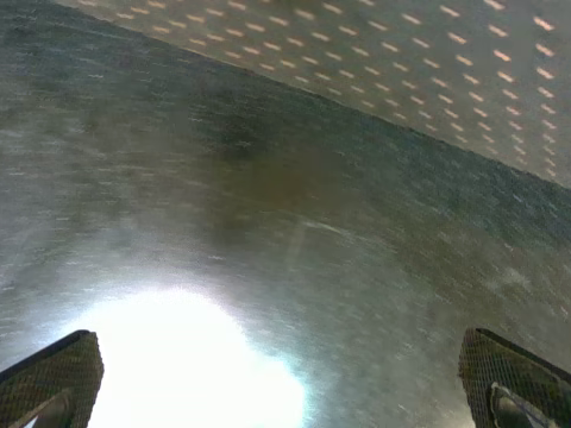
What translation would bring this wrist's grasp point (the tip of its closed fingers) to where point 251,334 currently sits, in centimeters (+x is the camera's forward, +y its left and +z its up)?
(17.3, 2.3, -5.3)

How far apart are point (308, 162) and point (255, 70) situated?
0.254 ft

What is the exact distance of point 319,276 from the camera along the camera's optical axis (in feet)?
0.926

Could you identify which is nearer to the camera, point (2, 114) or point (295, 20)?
point (295, 20)

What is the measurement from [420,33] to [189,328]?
0.230 m

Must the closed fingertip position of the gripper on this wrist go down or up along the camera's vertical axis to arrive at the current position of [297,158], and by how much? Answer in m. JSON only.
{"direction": "up", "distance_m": 0.072}

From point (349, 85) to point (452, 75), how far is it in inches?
2.68

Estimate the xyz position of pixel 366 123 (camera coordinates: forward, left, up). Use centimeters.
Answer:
(29.7, -6.2, 6.9)

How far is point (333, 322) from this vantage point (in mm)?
281

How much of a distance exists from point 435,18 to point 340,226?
0.146m

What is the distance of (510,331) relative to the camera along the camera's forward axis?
29.9cm

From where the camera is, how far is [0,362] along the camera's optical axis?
248 millimetres

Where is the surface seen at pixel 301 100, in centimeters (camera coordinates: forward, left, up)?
(29.1, -1.2, 8.5)

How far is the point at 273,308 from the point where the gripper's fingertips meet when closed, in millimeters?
181

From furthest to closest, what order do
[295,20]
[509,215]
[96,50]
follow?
1. [509,215]
2. [96,50]
3. [295,20]

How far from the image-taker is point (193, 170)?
0.277m

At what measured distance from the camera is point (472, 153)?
1.004 ft

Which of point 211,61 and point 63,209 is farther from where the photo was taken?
point 211,61

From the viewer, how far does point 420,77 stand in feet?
0.790

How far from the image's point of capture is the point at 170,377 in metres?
0.262

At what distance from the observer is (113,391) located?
0.257 m

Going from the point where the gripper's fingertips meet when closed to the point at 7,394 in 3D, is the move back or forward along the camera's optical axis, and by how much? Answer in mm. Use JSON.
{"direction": "back", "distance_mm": 32}

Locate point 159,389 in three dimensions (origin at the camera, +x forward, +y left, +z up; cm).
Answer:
(26.1, 8.5, -11.9)

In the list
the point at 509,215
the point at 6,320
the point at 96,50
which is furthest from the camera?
the point at 509,215

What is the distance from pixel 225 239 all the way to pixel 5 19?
0.706 ft

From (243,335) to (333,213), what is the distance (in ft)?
0.357
